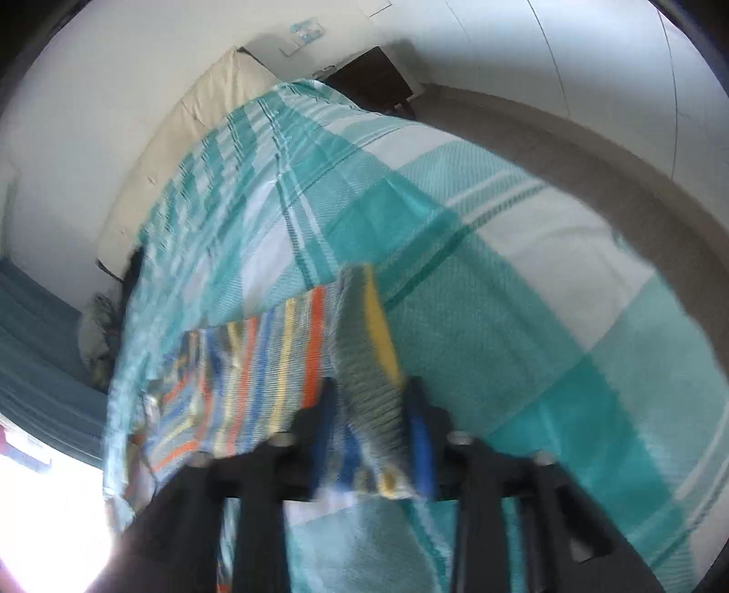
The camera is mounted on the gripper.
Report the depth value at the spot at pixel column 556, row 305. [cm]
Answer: 10.3 cm
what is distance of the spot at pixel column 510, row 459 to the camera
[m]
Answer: 0.067 m
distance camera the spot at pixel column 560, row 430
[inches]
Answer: 3.4 in
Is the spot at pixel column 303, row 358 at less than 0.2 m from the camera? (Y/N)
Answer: Y
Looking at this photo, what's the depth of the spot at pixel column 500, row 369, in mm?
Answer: 109 mm
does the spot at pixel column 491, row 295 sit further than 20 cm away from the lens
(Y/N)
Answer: N
